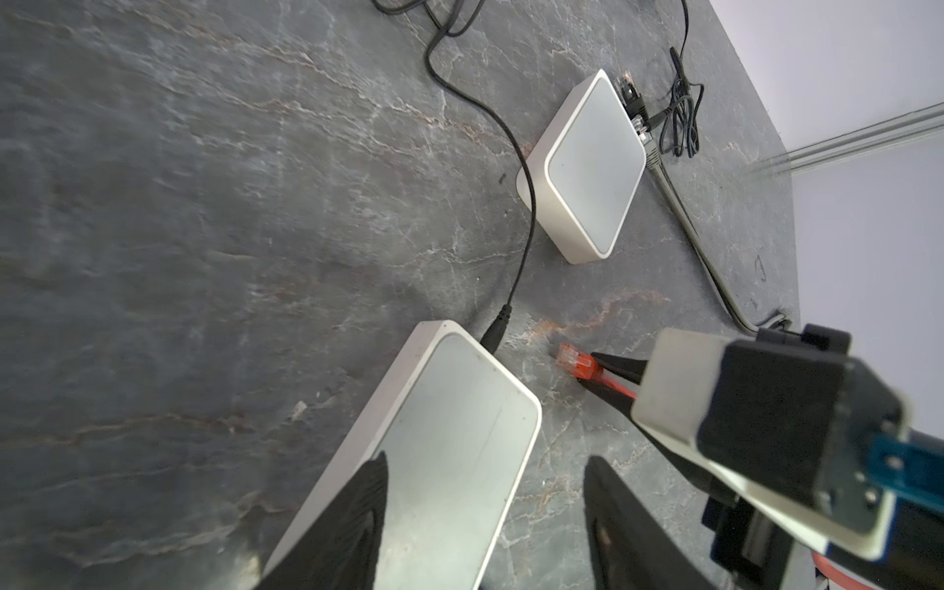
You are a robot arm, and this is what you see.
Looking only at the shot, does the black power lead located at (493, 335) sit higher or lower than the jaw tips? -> higher
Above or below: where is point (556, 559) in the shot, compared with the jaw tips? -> below
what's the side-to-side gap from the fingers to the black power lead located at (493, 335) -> 0.9 cm right
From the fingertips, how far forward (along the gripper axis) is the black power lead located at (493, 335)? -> 6.6 cm
